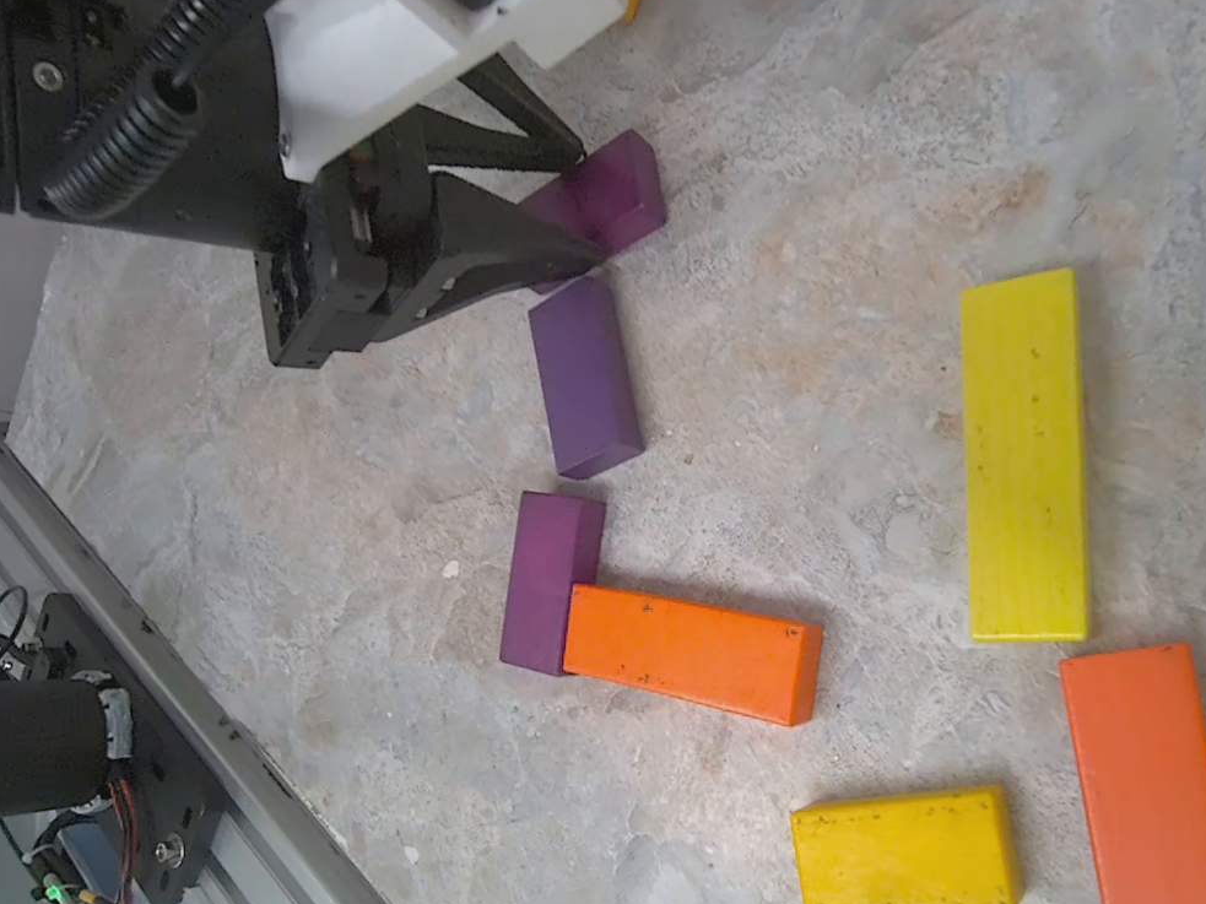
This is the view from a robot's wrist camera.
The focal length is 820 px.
* **the yellow block at x=1020, y=319 maximum length:** 9.0 cm
* **farther from viewpoint the purple block at x=578, y=334 vs the yellow block at x=1020, y=319:** the purple block
* **distance from the long orange block at x=708, y=656 to the yellow block at x=1020, y=319:** 12.9 cm
